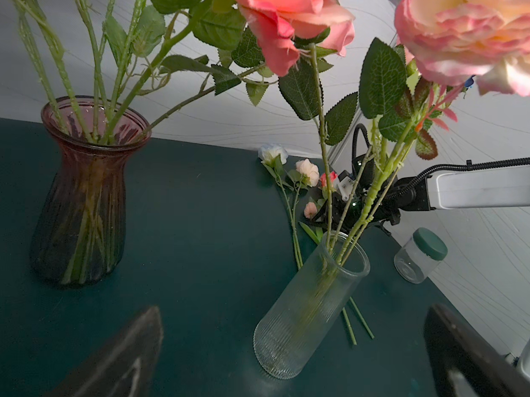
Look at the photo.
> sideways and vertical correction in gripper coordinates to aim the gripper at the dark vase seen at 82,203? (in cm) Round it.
Shift 24 cm left and 10 cm down.
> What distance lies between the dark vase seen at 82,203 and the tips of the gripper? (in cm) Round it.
Estimated at 33 cm.
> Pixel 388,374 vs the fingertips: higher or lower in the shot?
In the shot, pixel 388,374 appears lower than the fingertips.
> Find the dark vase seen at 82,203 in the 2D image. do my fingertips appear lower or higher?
In the 2D image, the fingertips appear lower than the dark vase seen at 82,203.
